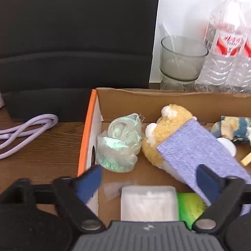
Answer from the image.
### Could you estimate how far the purple cloth seen at 192,148 is from the camera? Spell it out.
twenty-two centimetres

### Could you estimate how far the surface at 189,206 is from the camera? Spell it out.
twenty-one centimetres

### Could you estimate how far the surface at 195,66 is from the camera? Spell it out.
thirty centimetres

